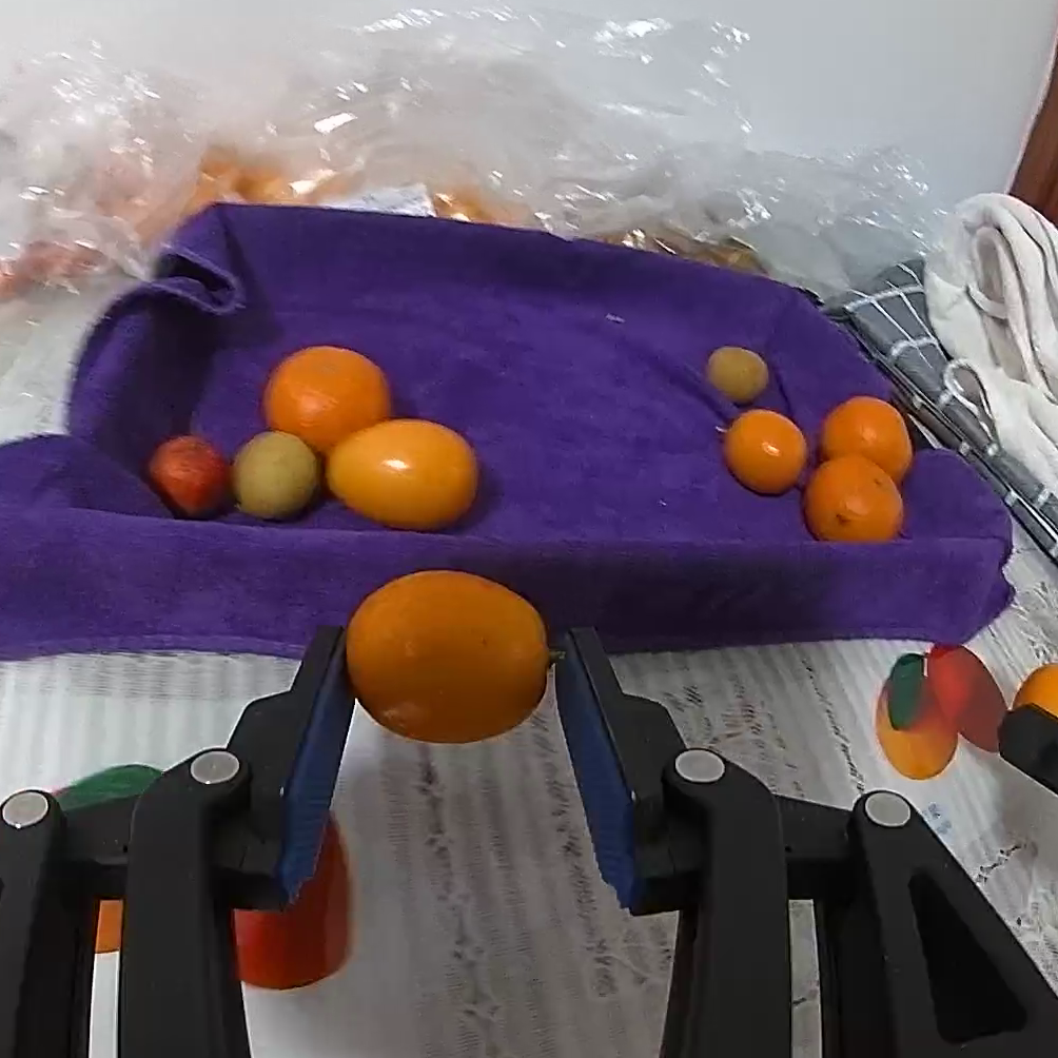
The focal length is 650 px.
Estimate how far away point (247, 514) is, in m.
0.183
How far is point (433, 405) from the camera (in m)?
0.236
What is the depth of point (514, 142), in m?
0.331
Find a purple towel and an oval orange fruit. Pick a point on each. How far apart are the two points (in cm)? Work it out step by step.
Purple towel: at (561, 354), depth: about 28.1 cm
Oval orange fruit: at (444, 649), depth: about 10.4 cm
Difference across the image: about 9.6 cm
Depth difference = 28.1 - 10.4 = 17.7 cm
Total distance = sqrt(difference across the image^2 + depth difference^2) = sqrt(9.6^2 + 17.7^2) = 20.1 cm
